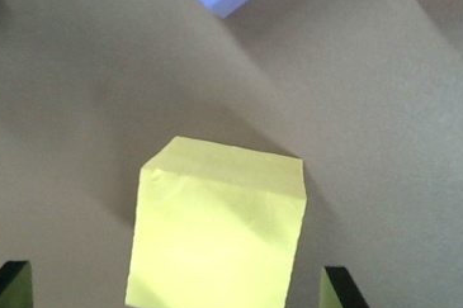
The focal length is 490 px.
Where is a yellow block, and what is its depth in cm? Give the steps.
Pixel: (220, 207)
Opposite edges: (136, 220), (294, 252)
Size in the image = √((294 − 136)² + (252 − 220)²) = 161 px
Actual size ≈ 6.2 cm
Depth = focal length × actual size ÷ size in the image = 490 × 6.2 ÷ 161 = 18.9 cm
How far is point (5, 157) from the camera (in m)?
0.263
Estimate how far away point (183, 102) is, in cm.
24.4
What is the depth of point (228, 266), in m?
0.189
